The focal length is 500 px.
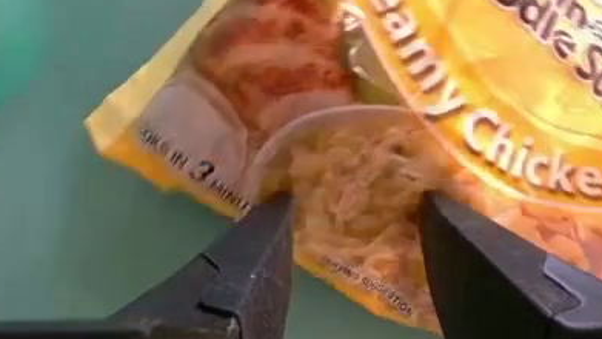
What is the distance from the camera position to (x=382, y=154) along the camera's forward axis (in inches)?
4.02

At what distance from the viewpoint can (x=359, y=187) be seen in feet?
0.344

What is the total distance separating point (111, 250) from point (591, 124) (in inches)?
4.47

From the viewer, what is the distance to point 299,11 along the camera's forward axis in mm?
95

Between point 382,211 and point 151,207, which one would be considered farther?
point 151,207

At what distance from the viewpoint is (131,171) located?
12.8cm

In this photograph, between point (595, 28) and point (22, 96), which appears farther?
point (22, 96)

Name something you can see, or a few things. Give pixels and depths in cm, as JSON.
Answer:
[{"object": "yellow Creamy Chicken packet", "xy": [479, 90], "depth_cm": 9.9}]

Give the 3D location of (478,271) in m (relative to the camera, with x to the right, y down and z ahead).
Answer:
(0.028, 0.016, 0.078)

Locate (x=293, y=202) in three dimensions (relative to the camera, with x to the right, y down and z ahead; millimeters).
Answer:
(-1, 6, 100)

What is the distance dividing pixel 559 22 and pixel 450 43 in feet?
0.081

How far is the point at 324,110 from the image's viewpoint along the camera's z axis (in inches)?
3.95

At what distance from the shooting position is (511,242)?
78 millimetres

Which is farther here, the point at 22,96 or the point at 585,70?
the point at 22,96

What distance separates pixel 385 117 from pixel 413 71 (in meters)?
0.011

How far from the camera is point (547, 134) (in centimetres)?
10.2

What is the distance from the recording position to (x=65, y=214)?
0.124m

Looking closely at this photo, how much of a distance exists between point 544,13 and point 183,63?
0.244 feet
